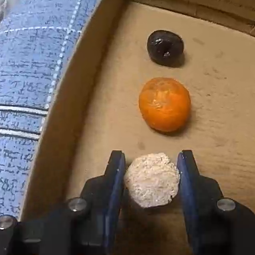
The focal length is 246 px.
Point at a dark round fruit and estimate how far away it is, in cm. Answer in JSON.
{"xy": [165, 47], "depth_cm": 16.2}
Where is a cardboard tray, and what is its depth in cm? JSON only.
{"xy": [90, 42], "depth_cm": 14.1}
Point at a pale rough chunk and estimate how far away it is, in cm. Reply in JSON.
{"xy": [152, 180], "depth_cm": 11.1}
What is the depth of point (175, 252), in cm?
11.0
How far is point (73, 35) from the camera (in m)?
0.165
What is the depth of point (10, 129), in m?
0.122
